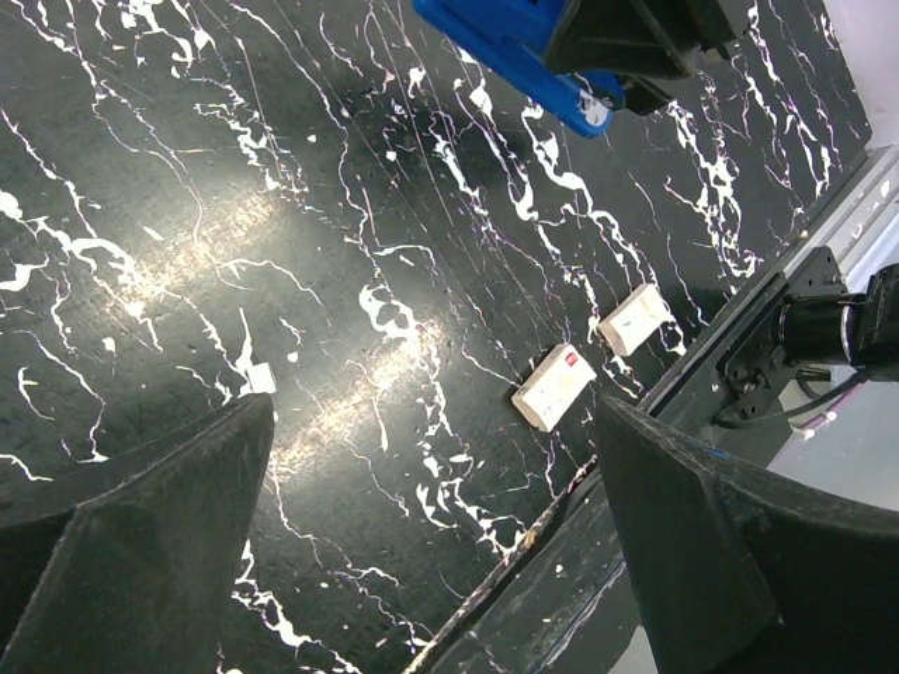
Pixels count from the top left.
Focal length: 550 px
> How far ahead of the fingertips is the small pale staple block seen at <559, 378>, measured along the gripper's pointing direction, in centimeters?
The small pale staple block seen at <559, 378>: 14 cm.
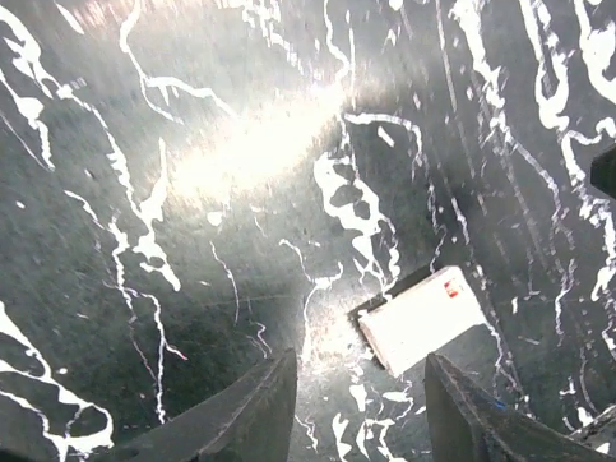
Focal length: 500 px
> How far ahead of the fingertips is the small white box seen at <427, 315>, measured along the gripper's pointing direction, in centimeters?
The small white box seen at <427, 315>: 7 cm.
